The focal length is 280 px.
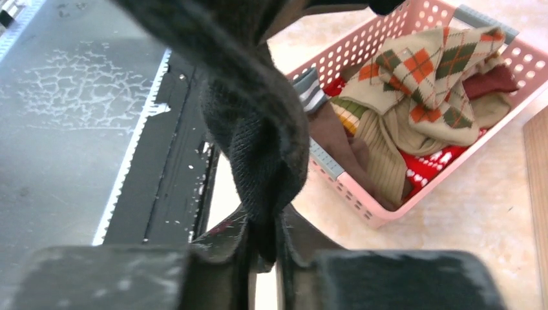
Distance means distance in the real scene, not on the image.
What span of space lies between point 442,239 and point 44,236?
49.5 centimetres

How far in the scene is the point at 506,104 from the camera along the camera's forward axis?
1.136 feet

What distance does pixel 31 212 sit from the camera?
379 millimetres

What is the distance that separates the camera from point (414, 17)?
415 mm

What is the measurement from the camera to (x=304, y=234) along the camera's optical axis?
0.285ft

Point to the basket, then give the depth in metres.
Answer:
[381, 35], 0.410 metres

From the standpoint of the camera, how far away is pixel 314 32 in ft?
1.63

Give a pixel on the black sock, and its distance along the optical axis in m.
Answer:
(258,130), 0.088 m

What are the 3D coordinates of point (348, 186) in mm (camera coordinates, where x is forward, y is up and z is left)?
(268, -28, -71)

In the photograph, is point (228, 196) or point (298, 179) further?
point (228, 196)

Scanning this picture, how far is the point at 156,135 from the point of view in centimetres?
41.8

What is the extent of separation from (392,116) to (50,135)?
0.51 meters

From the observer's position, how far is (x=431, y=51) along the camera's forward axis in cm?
33.2

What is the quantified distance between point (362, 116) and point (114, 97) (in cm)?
39.6

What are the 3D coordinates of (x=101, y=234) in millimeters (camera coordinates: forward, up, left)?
(354, -100, 222)

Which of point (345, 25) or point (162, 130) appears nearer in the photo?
point (162, 130)

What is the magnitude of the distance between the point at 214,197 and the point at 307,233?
0.29 metres

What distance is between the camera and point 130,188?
381 millimetres
